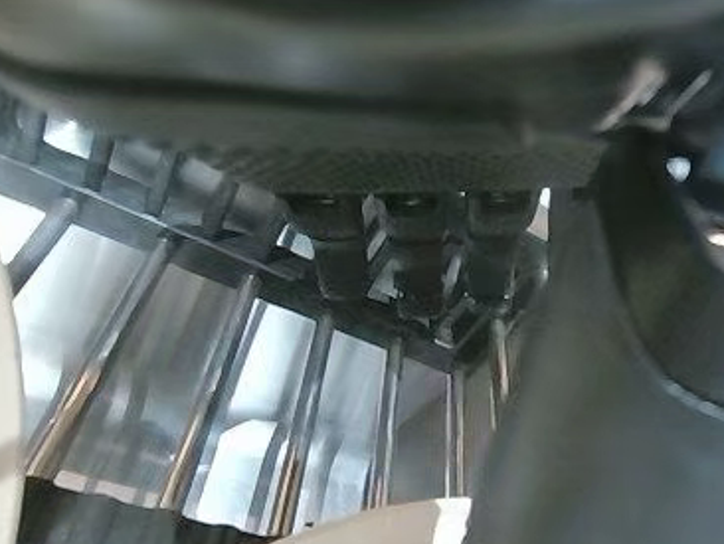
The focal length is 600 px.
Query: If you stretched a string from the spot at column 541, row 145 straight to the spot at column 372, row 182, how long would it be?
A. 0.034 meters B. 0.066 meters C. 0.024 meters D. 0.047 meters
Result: C.
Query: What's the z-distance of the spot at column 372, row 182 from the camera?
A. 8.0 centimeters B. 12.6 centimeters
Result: A.
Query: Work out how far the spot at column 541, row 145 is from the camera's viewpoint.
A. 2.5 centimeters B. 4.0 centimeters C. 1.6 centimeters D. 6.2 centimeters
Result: D.
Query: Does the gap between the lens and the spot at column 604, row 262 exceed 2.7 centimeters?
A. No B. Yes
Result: B.
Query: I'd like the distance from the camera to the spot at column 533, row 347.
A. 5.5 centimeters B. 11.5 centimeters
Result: A.
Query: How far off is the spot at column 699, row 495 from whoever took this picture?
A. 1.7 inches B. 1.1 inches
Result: A.
